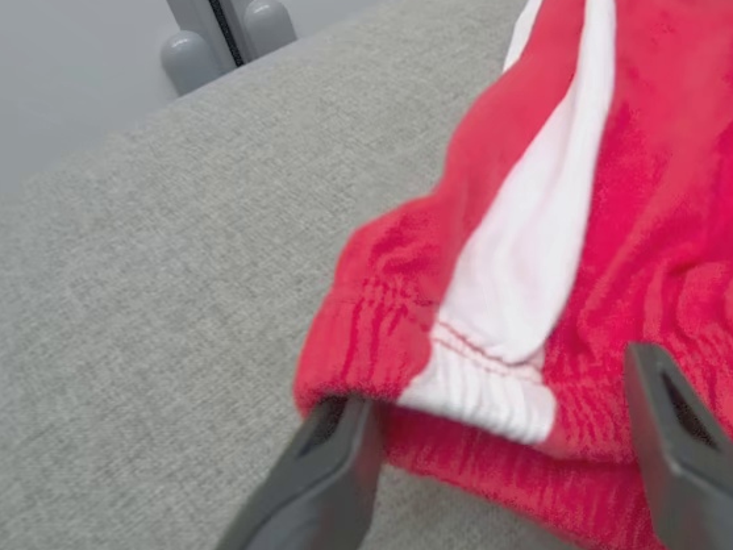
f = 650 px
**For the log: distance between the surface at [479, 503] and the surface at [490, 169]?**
My estimate is 6.6 cm.

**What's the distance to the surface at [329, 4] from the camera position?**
Somewhere near 60.9 cm.

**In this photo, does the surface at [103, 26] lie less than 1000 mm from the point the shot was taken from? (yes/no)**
Yes

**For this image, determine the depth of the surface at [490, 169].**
It's about 13.2 cm away.

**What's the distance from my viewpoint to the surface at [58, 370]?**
Estimated at 17.4 cm.

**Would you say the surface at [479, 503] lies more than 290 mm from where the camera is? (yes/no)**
No

